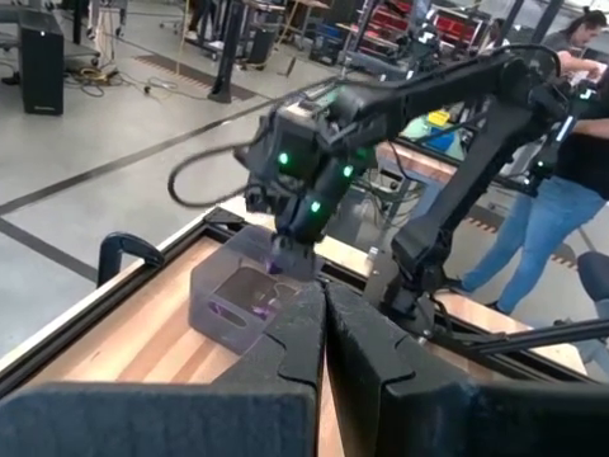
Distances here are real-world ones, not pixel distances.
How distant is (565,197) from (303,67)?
4822 millimetres

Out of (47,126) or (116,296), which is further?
(47,126)

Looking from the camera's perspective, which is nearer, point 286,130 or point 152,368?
point 286,130

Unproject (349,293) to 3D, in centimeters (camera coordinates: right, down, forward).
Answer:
(1.0, 1.5, 9.6)

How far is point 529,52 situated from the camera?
51.8cm

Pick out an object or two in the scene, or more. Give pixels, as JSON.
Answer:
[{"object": "dark tray", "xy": [236, 298]}]

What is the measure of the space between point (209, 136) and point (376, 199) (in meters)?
1.52

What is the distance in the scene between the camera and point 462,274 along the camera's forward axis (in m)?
2.64

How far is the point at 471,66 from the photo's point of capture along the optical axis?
0.50 metres

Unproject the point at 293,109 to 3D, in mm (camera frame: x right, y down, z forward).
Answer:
(-12, -133, 462)

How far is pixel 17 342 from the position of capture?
4.525 feet

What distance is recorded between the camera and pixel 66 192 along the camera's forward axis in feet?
7.23

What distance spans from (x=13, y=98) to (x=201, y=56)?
3.10m

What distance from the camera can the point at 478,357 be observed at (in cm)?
67.8

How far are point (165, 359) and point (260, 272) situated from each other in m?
0.24

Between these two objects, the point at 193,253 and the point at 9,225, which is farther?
the point at 9,225

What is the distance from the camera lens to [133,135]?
120.75 inches

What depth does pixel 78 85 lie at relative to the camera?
3527 millimetres
